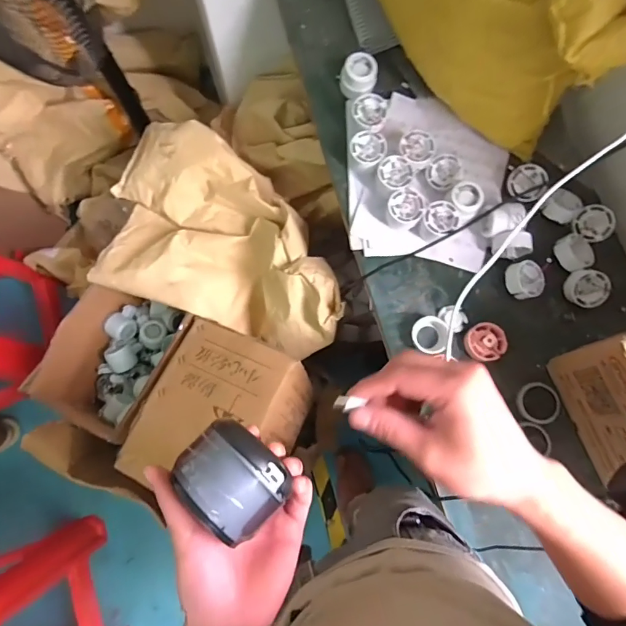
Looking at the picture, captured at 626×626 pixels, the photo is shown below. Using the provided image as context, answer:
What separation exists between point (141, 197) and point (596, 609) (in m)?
0.931

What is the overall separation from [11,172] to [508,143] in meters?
1.236

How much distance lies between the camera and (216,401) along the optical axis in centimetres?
75.1

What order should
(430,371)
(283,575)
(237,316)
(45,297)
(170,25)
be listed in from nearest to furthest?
1. (430,371)
2. (283,575)
3. (237,316)
4. (45,297)
5. (170,25)

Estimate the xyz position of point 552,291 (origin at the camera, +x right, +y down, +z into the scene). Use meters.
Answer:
(0.361, -0.033, 0.647)

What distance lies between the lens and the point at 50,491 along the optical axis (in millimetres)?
1288

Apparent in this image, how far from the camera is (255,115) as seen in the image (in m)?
0.872

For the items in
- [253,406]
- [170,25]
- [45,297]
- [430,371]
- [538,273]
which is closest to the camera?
[430,371]

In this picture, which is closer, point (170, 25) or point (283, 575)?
point (283, 575)

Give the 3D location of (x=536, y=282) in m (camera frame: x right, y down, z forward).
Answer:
(0.332, -0.045, 0.638)

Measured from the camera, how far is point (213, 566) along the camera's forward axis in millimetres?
293

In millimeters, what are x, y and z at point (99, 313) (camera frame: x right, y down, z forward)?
(-464, 2, 935)

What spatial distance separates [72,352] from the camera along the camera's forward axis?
0.890 metres

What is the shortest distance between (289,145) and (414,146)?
294mm

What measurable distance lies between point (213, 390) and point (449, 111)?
612 mm

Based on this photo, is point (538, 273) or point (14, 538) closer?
point (538, 273)

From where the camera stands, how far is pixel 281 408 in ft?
2.481

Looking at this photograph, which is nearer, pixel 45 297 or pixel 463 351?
pixel 463 351

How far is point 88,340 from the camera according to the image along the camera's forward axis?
3.032ft

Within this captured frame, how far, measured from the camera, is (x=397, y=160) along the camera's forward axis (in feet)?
2.146

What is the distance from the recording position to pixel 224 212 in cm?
89.3

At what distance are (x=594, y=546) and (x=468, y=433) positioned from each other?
0.106 m

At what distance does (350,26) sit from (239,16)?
24.4 centimetres
